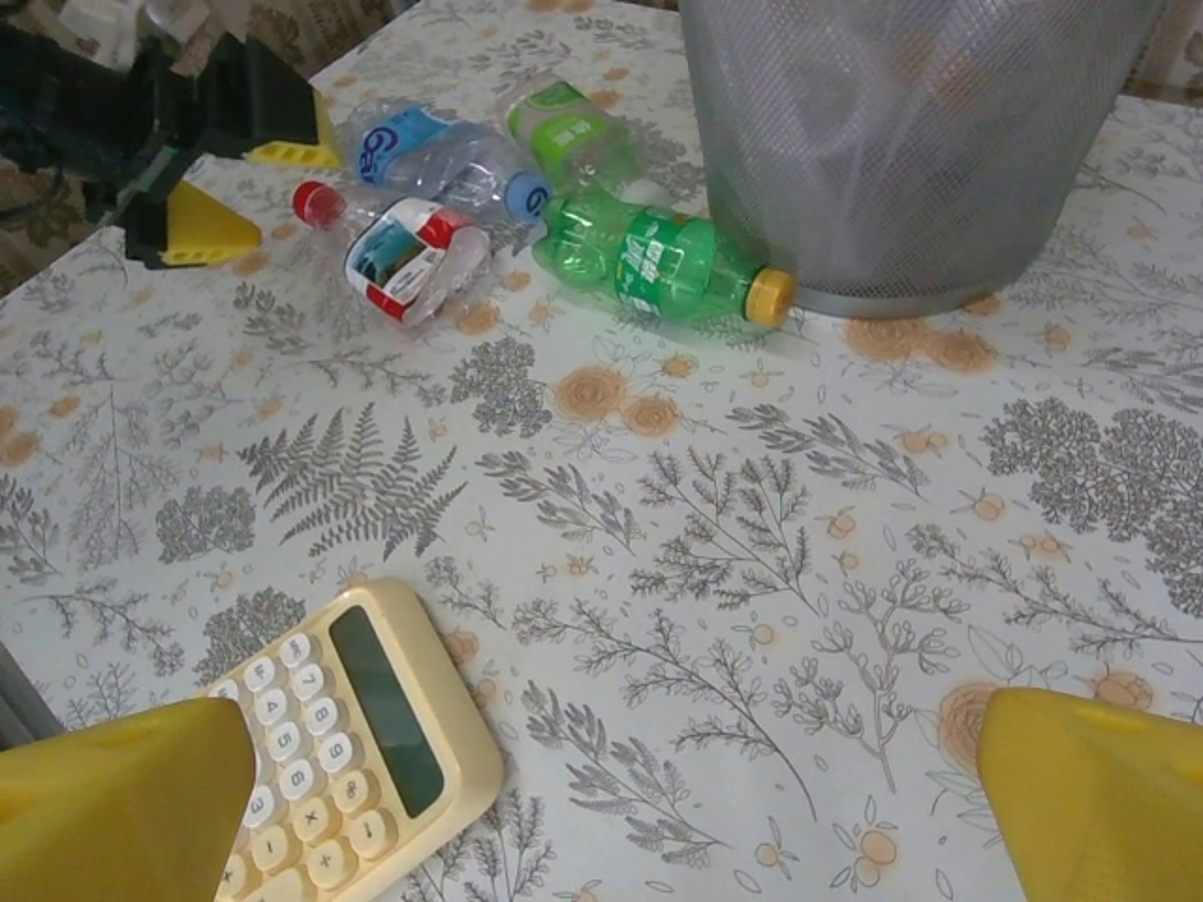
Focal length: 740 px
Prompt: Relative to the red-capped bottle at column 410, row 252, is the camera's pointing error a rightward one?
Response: Yes

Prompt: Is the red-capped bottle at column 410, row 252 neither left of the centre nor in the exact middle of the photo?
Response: No

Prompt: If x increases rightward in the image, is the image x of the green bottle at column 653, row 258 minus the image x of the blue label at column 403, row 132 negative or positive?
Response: Positive

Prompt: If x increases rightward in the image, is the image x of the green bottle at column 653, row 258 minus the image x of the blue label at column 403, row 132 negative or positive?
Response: Positive

